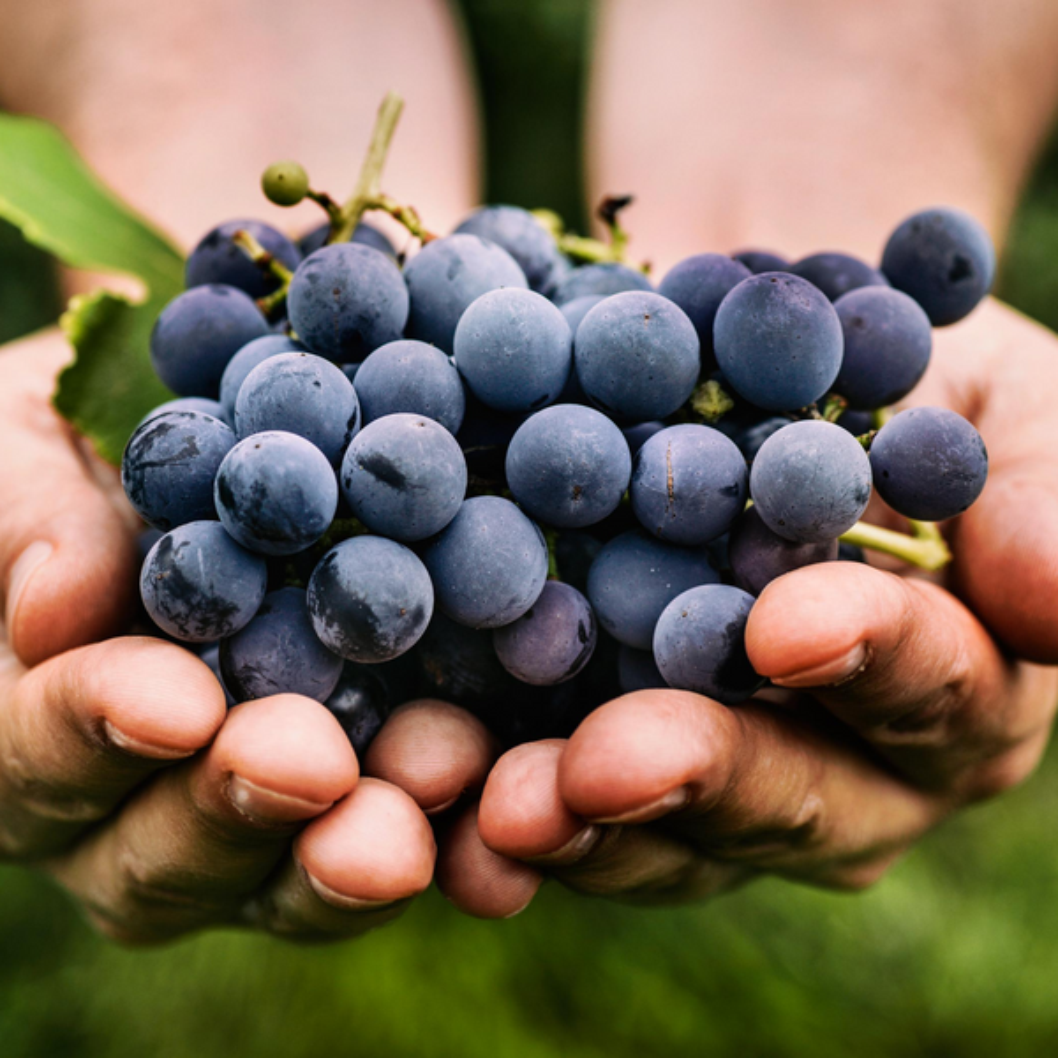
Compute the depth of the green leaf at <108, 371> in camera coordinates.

7.4 inches or so.

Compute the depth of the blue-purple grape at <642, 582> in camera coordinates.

5.9 inches or so.

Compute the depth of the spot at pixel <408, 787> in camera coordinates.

5.9 inches or so.

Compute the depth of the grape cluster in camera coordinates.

5.8 inches or so.

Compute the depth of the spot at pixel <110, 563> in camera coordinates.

6.5 inches or so.

